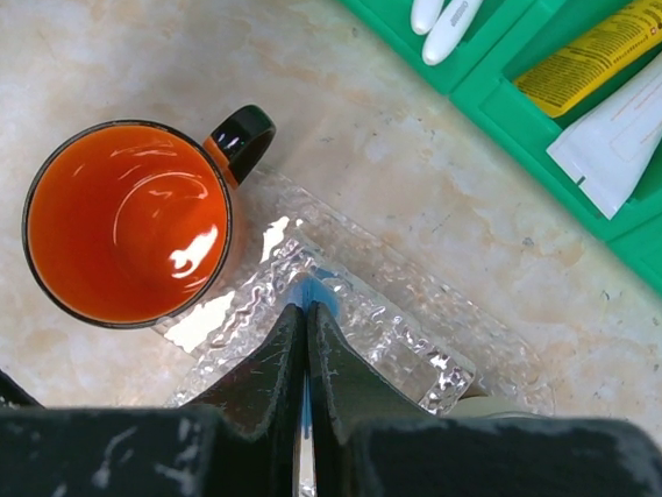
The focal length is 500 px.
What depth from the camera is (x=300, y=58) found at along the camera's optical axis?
305 millimetres

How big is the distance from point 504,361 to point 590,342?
56 mm

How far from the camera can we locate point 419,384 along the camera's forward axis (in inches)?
8.65

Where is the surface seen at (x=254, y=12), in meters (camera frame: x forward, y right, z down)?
(0.304, -0.047, -0.144)

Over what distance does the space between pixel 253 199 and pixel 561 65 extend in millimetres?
192

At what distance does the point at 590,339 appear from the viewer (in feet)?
1.019

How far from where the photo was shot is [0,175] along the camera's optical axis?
293 millimetres

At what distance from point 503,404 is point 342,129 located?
0.177 meters

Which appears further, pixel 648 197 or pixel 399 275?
pixel 399 275

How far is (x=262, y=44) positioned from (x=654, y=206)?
0.235m

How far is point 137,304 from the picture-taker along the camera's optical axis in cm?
23.5

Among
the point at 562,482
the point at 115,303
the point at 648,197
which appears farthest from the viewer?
the point at 648,197

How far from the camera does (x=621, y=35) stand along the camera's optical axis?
0.276m

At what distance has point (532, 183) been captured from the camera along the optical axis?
311 millimetres

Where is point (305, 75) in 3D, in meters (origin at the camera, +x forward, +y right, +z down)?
(0.305, -0.016, -0.105)

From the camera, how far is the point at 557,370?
0.309 metres

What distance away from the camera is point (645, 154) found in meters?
0.263

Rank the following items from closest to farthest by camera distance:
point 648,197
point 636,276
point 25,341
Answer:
point 648,197 < point 25,341 < point 636,276

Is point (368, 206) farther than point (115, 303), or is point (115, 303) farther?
point (368, 206)

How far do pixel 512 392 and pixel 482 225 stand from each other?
10.3 cm

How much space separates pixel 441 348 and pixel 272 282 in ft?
0.258

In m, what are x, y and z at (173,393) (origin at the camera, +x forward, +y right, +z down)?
(0.296, -0.093, 0.086)
